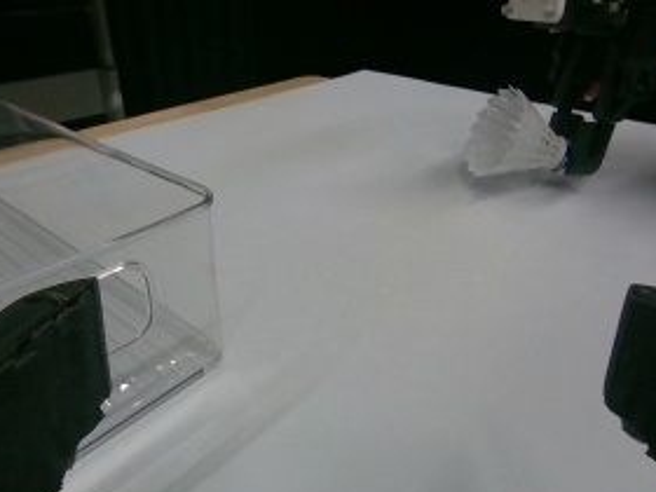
Operator: Tell me the width of the white plastic shuttlecock in the real world. No need to be exact. Tell me briefly.
Robot: 2 inches, roughly.
Operator: i need the depth for the white plastic shuttlecock
No need to be exact. Tell me briefly.
Robot: About 15 inches.
